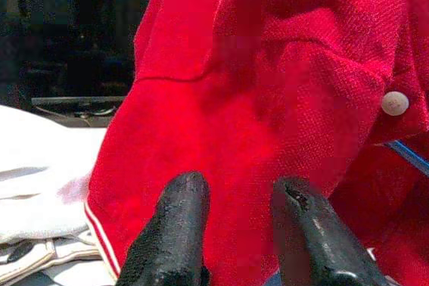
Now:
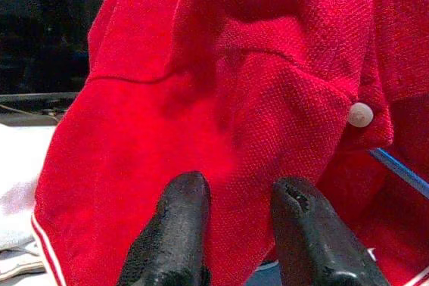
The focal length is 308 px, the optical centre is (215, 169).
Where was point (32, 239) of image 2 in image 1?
[87, 227]
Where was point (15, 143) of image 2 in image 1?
[70, 141]
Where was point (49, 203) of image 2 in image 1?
[104, 195]
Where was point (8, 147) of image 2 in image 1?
[64, 145]
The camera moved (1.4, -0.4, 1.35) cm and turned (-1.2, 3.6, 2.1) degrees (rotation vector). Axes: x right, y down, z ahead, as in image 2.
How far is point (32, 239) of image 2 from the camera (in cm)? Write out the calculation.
Match in image 1: (87, 227)
Lens distortion: small
With the camera's turn undone = (87, 227) rotated by (1.2, -3.6, -2.1) degrees = (66, 227)
Disparity in x = 66 − 32 = 34 px
Pixels from centre = 66 − 215 = -149 px
Depth = (focal length × move right − pixels from centre × move ahead) ÷ disparity = (308 × 1.4 − (-149) × 1.35) ÷ 34 = (431.2 − (-201.15)) ÷ 34 = 632.35 ÷ 34 = 18.6 cm
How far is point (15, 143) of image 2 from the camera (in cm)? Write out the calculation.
Match in image 1: (70, 141)
Lens distortion: small
With the camera's turn undone = (70, 141) rotated by (1.2, -3.6, -2.1) degrees = (44, 139)
Disparity in x = 44 − 15 = 29 px
Pixels from centre = 44 − 215 = -171 px
Depth = (focal length × move right − pixels from centre × move ahead) ÷ disparity = (308 × 1.4 − (-171) × 1.35) ÷ 29 = (431.2 − (-230.85)) ÷ 29 = 662.05 ÷ 29 = 22.8 cm
